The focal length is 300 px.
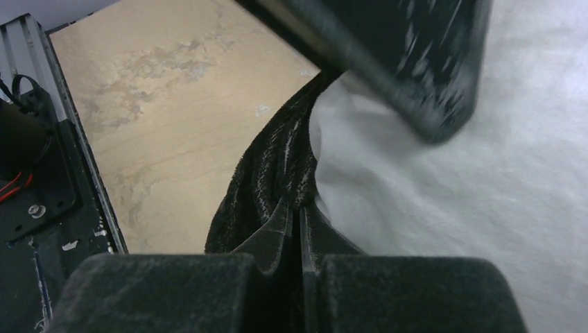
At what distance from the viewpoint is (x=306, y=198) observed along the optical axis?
13.2 centimetres

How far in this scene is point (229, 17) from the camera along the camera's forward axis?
41.1 cm

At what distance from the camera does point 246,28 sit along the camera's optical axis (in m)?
0.395

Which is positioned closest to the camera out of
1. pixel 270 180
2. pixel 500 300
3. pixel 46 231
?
pixel 500 300

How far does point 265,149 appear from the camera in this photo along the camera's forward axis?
0.501 feet

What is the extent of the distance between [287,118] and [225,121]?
7.59 inches

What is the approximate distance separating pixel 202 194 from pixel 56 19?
17.97 inches

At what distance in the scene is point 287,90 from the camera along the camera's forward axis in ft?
1.099

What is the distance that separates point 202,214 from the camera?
10.95 inches

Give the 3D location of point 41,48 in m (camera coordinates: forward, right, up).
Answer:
(0.429, -0.373, 0.177)

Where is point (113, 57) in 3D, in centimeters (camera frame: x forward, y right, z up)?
(40.4, -25.3, 15.5)

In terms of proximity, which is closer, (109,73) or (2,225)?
(2,225)

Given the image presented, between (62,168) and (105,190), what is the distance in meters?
0.055

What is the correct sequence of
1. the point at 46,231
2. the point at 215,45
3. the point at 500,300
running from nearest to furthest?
the point at 500,300, the point at 46,231, the point at 215,45

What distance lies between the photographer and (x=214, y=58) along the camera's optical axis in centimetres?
37.5

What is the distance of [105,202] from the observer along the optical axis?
296 millimetres

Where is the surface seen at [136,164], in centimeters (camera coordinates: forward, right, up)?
(31.4, -17.2, 0.7)

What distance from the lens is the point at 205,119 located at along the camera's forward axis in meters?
0.331

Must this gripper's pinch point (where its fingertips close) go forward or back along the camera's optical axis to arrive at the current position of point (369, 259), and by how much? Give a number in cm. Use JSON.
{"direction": "back", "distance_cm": 11.5}

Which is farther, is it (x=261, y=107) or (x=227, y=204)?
(x=261, y=107)

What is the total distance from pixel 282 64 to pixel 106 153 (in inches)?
8.67

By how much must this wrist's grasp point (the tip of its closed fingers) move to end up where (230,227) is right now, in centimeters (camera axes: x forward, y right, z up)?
(0.6, -3.4, -1.4)

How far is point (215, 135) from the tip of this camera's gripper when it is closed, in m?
0.198

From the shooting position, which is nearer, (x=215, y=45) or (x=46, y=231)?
(x=46, y=231)

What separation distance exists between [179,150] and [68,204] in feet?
0.376

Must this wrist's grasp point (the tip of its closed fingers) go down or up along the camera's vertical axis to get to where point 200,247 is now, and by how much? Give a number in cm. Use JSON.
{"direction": "down", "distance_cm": 5.1}

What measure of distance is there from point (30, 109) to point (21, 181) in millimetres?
103
